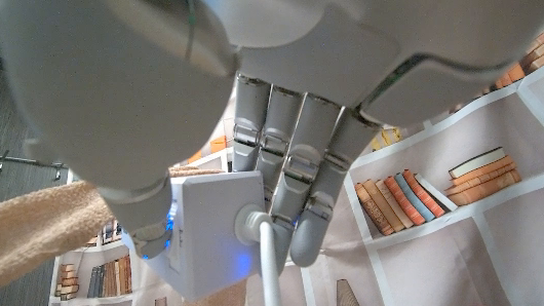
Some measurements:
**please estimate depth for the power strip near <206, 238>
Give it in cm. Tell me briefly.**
Approximately 10.6 cm.

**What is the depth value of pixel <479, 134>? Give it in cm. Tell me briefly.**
Maybe 44.4 cm.

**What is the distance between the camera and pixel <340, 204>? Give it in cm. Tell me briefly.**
About 50.2 cm from the camera.

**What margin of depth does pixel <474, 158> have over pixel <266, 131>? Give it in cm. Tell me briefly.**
By about 30.7 cm.

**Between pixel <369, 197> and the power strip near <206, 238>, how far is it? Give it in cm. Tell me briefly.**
Around 44.5 cm.

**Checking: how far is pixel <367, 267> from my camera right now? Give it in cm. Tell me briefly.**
I'd estimate 47.7 cm.

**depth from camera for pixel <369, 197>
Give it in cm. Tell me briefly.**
48.2 cm from the camera.

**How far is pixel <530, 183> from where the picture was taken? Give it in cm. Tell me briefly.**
That's 40.3 cm.

